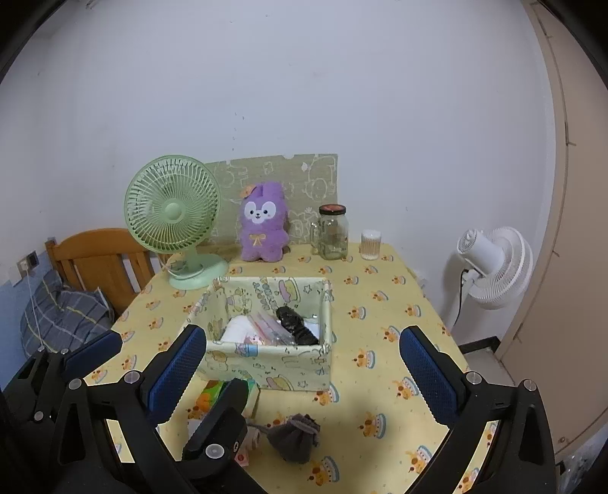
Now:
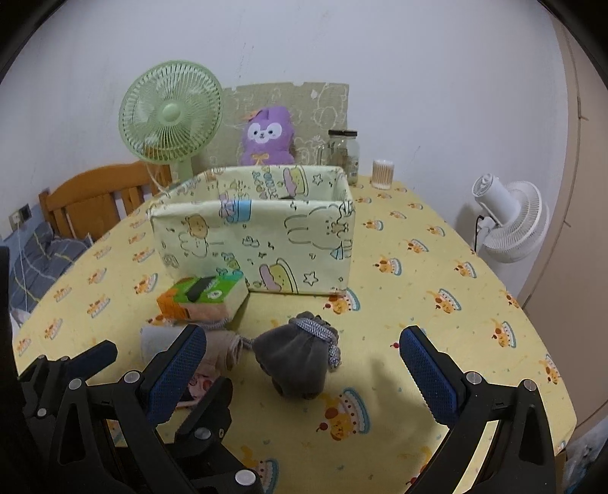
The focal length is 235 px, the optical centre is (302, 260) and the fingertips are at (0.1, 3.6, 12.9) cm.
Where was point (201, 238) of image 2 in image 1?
[222, 361]
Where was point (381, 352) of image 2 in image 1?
[351, 432]
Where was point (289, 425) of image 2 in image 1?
[291, 477]
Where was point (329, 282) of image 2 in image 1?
[316, 385]
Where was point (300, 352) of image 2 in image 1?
[295, 441]
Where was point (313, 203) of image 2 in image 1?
[301, 348]
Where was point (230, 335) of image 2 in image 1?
[252, 430]
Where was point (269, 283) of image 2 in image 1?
[274, 386]
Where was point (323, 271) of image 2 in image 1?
[311, 380]
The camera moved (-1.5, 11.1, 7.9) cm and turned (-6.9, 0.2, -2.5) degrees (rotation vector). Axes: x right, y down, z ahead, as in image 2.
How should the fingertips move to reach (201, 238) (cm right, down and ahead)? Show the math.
Same point in image 1: (222, 361)
Lens distortion: too large to triangulate
Depth by eye ≈ 19.9 cm
Right of the camera ≈ -9.2 cm
Down from the camera ≈ -2.0 cm
Offset = (right, down, depth) - fingertips = (-9.2, -2.0, 19.9) - (0.1, 3.6, 12.9) = (-9.3, -5.6, 7.0) cm
Would the fingertips close on that exact spot? no
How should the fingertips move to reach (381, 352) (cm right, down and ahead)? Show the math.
Same point in image 1: (351, 432)
Lens distortion: too large to triangulate
Depth by eye ≈ 17.4 cm
Right of the camera ≈ 6.5 cm
Down from the camera ≈ 7.6 cm
Offset = (right, down, depth) - fingertips = (6.5, 7.6, 17.4) - (0.1, 3.6, 12.9) = (6.4, 4.0, 4.5) cm
Would the fingertips close on that exact spot? no
